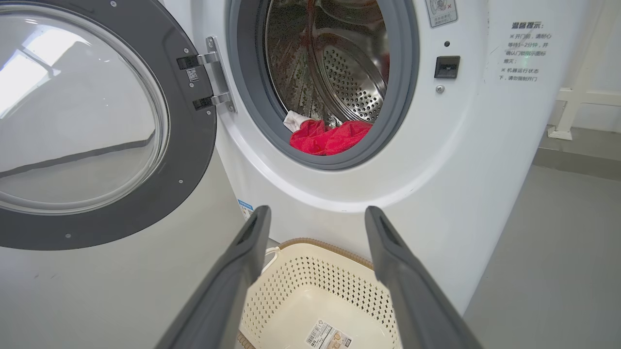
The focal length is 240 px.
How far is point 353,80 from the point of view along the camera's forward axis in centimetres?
62.8

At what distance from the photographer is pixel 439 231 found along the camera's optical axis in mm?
307

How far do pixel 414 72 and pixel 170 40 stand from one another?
0.365 metres

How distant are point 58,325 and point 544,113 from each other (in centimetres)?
92.0

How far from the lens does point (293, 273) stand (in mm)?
489

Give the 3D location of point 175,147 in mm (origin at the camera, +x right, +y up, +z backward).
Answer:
(-231, 46, -412)

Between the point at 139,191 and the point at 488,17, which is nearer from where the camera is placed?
the point at 488,17

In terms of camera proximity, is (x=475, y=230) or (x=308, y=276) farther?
(x=308, y=276)

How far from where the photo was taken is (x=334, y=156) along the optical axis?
37.6 centimetres

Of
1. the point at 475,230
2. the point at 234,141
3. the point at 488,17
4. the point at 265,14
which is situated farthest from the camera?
the point at 234,141

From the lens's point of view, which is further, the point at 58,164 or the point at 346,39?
the point at 346,39

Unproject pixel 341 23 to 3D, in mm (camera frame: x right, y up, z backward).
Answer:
(77, 352, -546)

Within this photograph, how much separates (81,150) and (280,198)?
0.335m

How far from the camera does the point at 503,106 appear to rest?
7.99 inches

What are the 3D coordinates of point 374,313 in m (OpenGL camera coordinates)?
(0.119, -0.254, -0.424)

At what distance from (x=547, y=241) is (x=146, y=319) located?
2.986 ft

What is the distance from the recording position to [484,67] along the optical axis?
0.669 feet

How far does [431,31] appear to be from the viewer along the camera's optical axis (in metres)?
0.222

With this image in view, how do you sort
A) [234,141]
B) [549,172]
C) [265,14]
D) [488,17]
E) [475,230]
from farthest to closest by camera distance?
[549,172] → [234,141] → [265,14] → [475,230] → [488,17]

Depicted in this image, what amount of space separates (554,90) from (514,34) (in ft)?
0.179

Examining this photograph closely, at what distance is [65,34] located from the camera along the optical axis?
0.294 m

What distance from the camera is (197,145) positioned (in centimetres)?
43.8

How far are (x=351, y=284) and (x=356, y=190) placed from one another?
0.623ft
